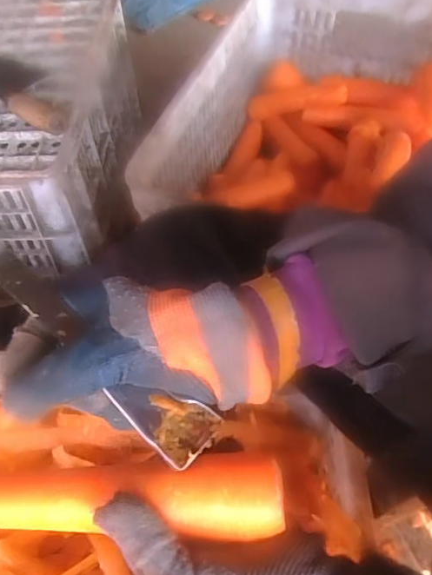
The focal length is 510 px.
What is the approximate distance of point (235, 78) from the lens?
2.629 ft

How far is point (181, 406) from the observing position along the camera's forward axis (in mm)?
272

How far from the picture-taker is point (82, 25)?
30.08 inches

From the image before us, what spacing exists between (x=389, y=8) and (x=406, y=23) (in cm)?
3.5

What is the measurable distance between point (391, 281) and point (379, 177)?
445 mm

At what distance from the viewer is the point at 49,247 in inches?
25.64

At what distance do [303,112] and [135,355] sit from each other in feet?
2.303

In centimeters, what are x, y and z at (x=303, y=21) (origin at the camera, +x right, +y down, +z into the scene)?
(13.6, -42.0, 81.1)

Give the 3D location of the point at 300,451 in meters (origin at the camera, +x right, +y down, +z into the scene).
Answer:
(0.078, 0.154, 0.484)

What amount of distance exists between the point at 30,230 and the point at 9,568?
38.9cm

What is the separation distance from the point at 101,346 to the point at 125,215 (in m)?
0.601

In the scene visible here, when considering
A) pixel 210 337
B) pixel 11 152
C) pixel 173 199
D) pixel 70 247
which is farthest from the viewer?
pixel 70 247

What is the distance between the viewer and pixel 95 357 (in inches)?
9.94

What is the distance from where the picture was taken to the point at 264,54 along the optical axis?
841mm

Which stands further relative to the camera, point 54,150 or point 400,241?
point 54,150

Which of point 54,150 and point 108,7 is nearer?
point 54,150

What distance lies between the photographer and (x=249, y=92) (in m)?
0.860

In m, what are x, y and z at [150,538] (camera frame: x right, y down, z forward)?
(-0.032, 0.121, 0.244)

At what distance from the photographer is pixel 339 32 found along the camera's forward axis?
0.820m

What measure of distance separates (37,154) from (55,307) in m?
0.371

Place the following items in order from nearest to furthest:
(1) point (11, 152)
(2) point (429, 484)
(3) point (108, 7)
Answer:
(2) point (429, 484) → (1) point (11, 152) → (3) point (108, 7)

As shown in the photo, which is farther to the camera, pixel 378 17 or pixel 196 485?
pixel 378 17

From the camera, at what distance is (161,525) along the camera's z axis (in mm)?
248
